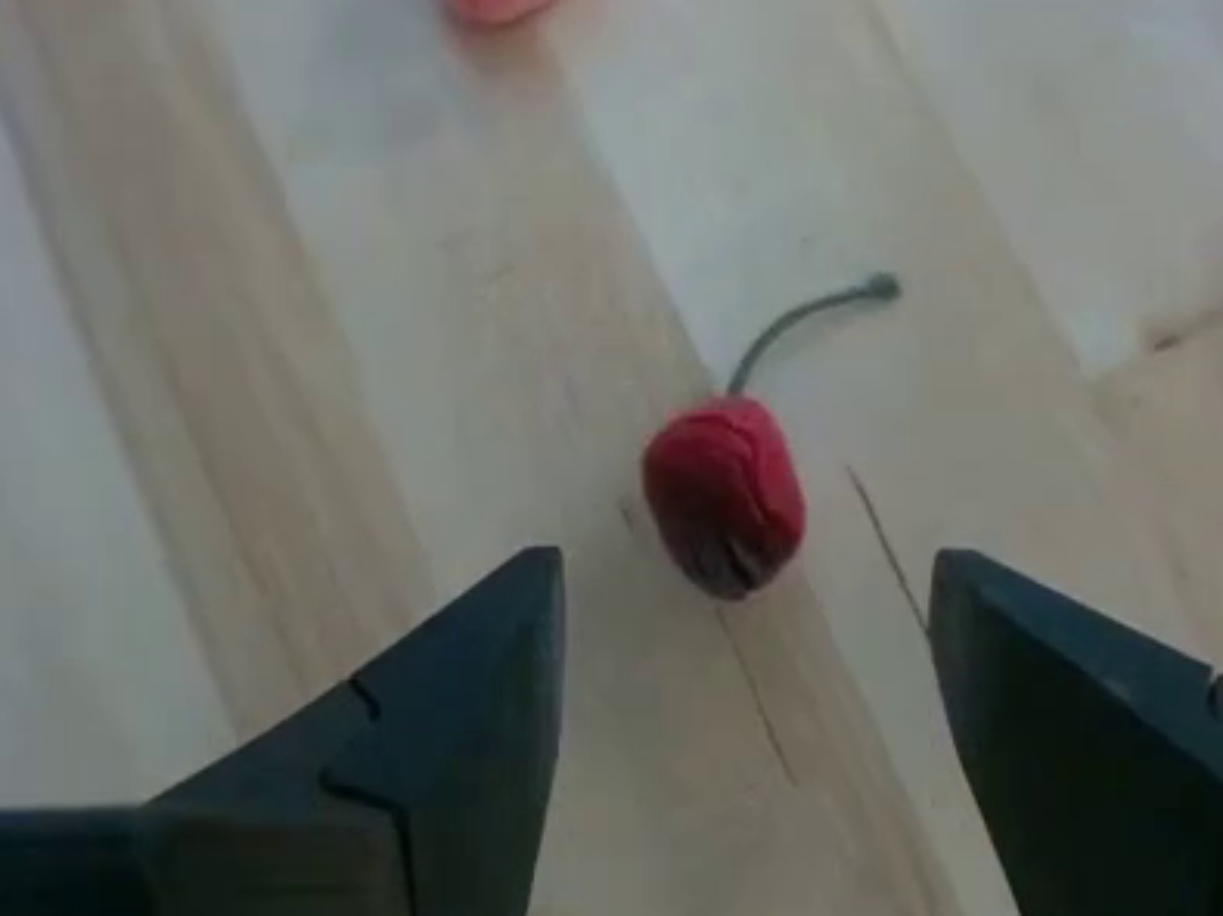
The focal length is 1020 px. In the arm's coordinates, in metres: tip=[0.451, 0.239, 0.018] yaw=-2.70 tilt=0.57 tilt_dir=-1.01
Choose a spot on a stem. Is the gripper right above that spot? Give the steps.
Stem: at (880, 287)
Spot straight below the gripper: (774, 603)
Gap right in the image ≈ 0.016 m
Gap up in the image ≈ 0.042 m
Image right, in the arm's axes = (cos(yaw), sin(yaw)) = (cos(-2.70), sin(-2.70)) = (-0.904, -0.427)
Image up, in the arm's axes = (-sin(yaw), cos(yaw)) = (0.427, -0.904)
Move = gap right × image right + gap up × image up = 0.016 × (-0.904, -0.427) + 0.042 × (0.427, -0.904) = (0.003, -0.045) m
Target = tip + move = (0.451, 0.239) + (0.003, -0.045) = (0.454, 0.194) m
Length of the move = √(0.003² + (-0.045)²) = 0.045 m
Lined up (within 0.02 m)? 0.045 ≥ 0.02, so no
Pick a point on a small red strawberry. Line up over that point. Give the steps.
Small red strawberry: at (721, 485)
Spot straight below the gripper: (774, 603)
Gap right in the image ≈ -0.006 m
Gap up in the image ≈ 0.013 m
Image right, in the arm's axes = (cos(yaw), sin(yaw)) = (cos(-2.70), sin(-2.70)) = (-0.904, -0.427)
Image up, in the arm's axes = (-sin(yaw), cos(yaw)) = (0.427, -0.904)
Move = gap right × image right + gap up × image up = -0.006 × (-0.904, -0.427) + 0.013 × (0.427, -0.904) = (0.011, -0.009) m
Target = tip + move = (0.451, 0.239) + (0.011, -0.009) = (0.462, 0.230) m
Length of the move = √(0.011² + (-0.009)²) = 0.014 m
Already lined up (within 0.02 m)? 0.014 < 0.02, so yes
